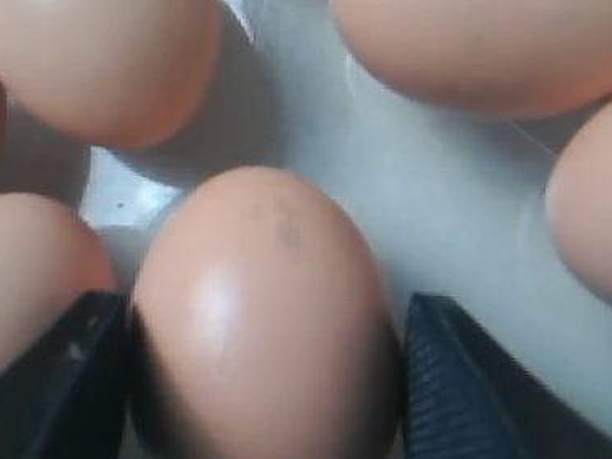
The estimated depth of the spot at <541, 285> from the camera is 15.5 centimeters.
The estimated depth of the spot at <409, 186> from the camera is 16.0 centimeters.
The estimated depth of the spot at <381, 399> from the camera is 10.9 centimeters.
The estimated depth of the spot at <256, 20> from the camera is 16.6 centimeters.
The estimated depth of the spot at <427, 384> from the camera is 9.6 centimeters.
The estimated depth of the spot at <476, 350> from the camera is 10.1 centimeters.
